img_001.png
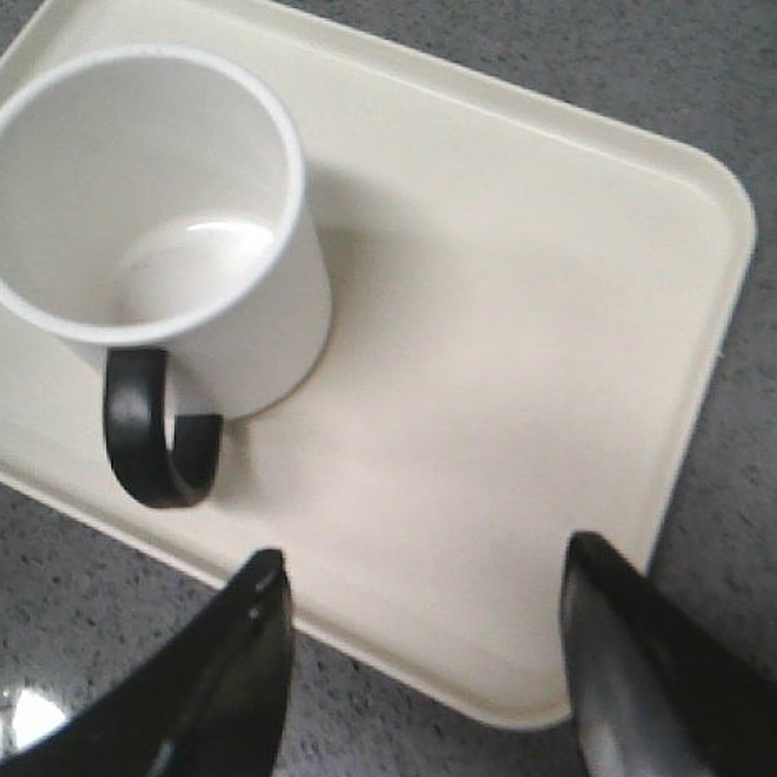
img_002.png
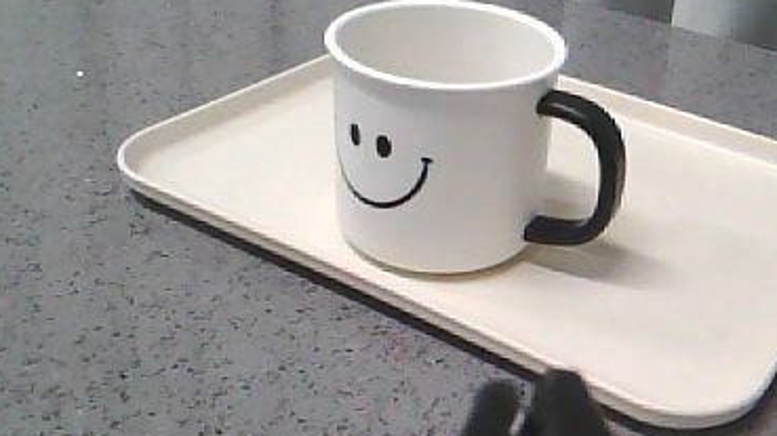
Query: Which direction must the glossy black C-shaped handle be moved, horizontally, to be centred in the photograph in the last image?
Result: left
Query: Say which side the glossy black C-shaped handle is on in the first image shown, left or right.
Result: left
